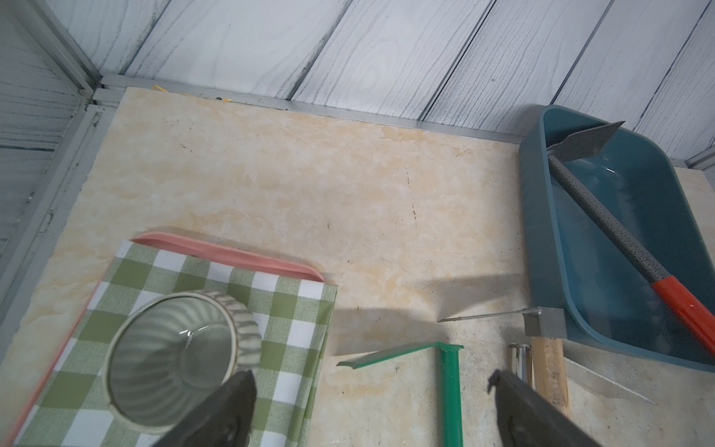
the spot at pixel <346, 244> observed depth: 32.1 centimetres
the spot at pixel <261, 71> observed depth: 37.0 centimetres
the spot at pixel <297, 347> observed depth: 25.6 centimetres
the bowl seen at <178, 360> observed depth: 23.5 centimetres
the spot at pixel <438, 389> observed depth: 27.8 centimetres
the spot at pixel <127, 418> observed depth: 16.6 centimetres
